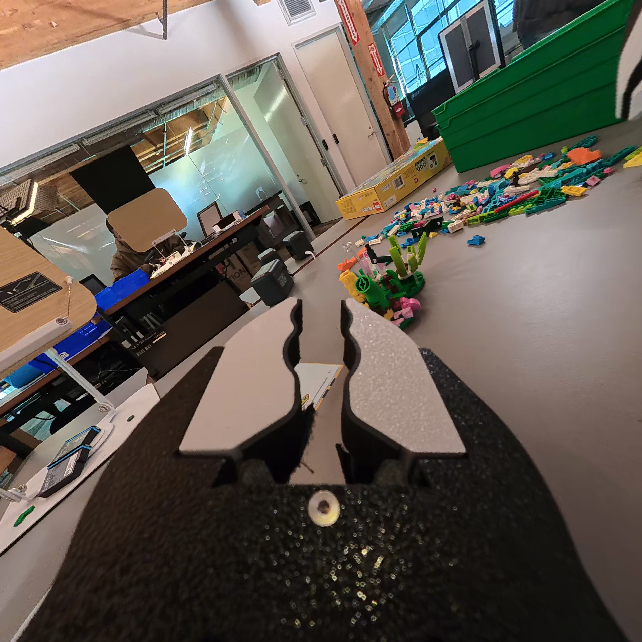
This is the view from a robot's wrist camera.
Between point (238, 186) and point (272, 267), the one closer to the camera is point (272, 267).
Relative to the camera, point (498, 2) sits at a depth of 389 centimeters.
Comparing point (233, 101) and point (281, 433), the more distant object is point (233, 101).
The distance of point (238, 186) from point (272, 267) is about 399 centimeters.
